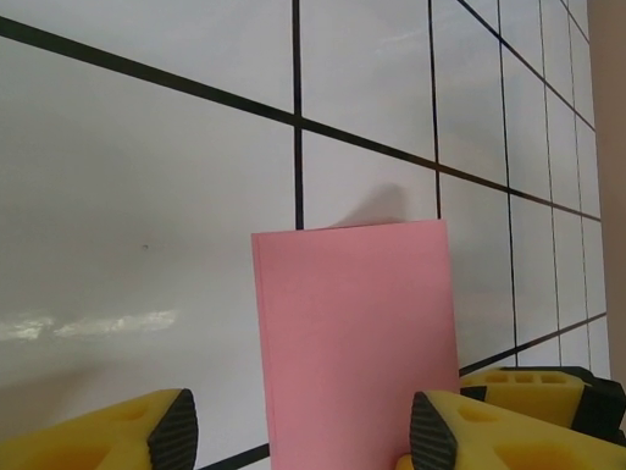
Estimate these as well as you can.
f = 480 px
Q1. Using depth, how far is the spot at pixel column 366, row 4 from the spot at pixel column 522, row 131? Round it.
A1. 19 cm

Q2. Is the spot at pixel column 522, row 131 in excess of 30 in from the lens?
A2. no

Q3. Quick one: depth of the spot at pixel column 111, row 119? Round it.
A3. 11 cm

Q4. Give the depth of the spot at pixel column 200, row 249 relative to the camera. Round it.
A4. 13 cm

